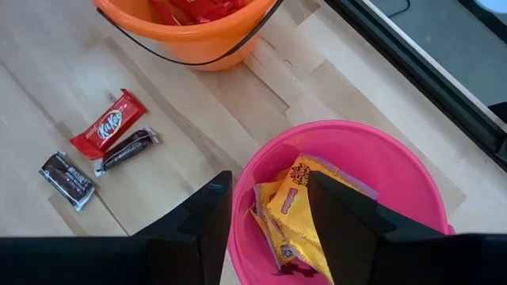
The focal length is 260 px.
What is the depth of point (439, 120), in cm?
29.7
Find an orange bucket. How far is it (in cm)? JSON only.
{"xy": [210, 46], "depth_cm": 20.1}
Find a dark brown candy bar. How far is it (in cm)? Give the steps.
Pixel: (66, 177)
Opposite edges: (48, 159), (88, 199)
Apparent span = √((88 − 48)² + (199 − 159)²) = 57 px
Real span ≈ 6.4 cm
Depth = focal length × real span ÷ apparent span = 260 × 6.4 ÷ 57 = 29.2 cm
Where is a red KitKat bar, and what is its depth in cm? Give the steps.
Pixel: (92, 142)
Opposite edges: (81, 152), (136, 98)
Apparent span = √((136 − 81)² + (152 − 98)²) = 77 px
Real span ≈ 8.6 cm
Depth = focal length × real span ÷ apparent span = 260 × 8.6 ÷ 77 = 29.0 cm
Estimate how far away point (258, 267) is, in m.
0.200
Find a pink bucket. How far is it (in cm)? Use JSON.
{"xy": [365, 153], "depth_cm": 20.4}
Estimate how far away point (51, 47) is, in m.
0.319
